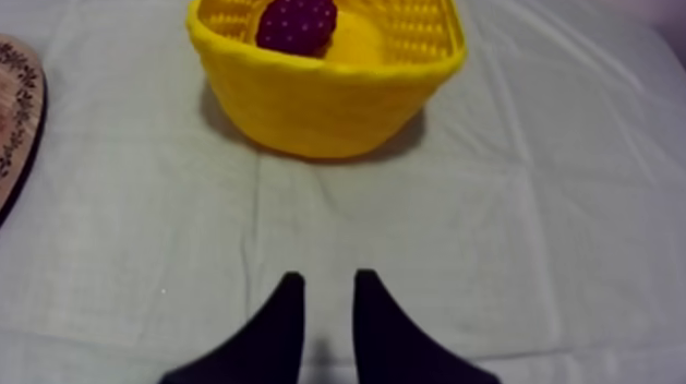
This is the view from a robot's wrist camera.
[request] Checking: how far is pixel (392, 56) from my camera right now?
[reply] 37.0 cm
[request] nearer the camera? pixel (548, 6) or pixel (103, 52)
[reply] pixel (103, 52)
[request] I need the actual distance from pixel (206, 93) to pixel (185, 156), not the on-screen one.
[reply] 6.4 cm
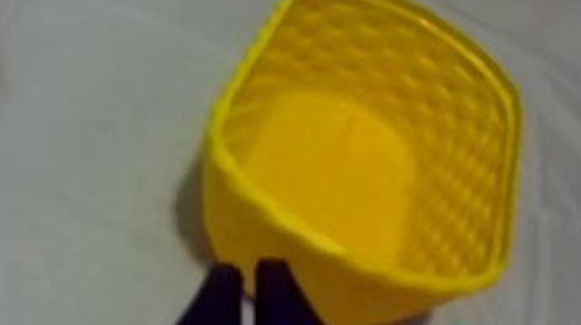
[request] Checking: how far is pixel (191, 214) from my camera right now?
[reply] 41.2 cm
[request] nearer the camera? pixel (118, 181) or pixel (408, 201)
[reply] pixel (118, 181)
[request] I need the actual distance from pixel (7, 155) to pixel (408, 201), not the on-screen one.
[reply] 28.0 cm
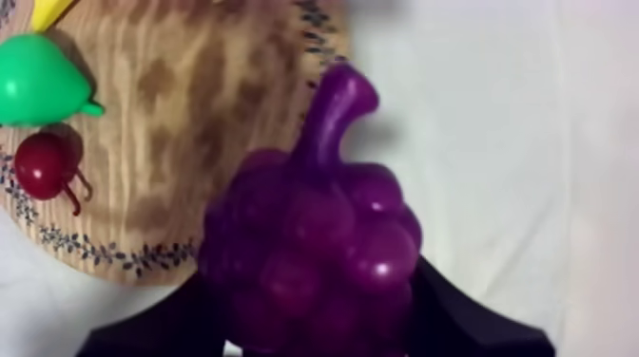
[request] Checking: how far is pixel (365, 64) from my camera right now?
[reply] 26.3 cm
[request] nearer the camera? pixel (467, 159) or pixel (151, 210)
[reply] pixel (151, 210)
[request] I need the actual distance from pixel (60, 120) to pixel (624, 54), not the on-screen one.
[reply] 47.6 cm
